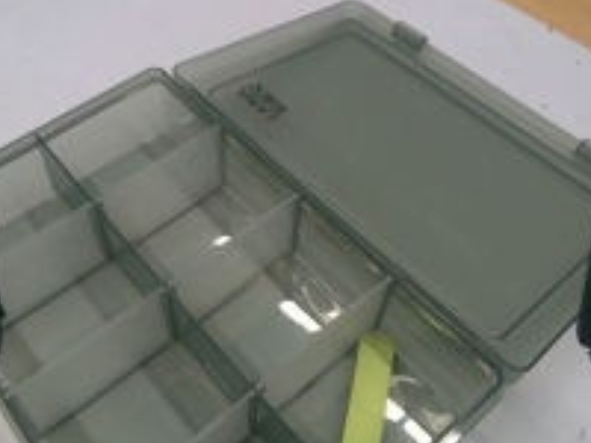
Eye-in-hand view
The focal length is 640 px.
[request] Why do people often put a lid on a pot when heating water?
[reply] A lid keeps heat in, so the water boils faster.
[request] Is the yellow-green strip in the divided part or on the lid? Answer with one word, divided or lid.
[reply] Divided
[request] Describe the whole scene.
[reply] A translucent grey organizer lies open on a pale surface, with its lid folded back and some dark lettering on it. Thin dividers split the base into several compartments, and a flat yellow-green strip sticks up from one near the bottom of the view. Dark shapes show at the left and right edges, and a tan area is visible in the top right corner.
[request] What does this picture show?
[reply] An open, see-through grey plastic case with divided compartments sits on a pale surface, with a yellow-green strip in one of them.
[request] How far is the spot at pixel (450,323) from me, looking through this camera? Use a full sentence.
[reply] The camera is separated from the spot at pixel (450,323) by 23.0 centimetres.
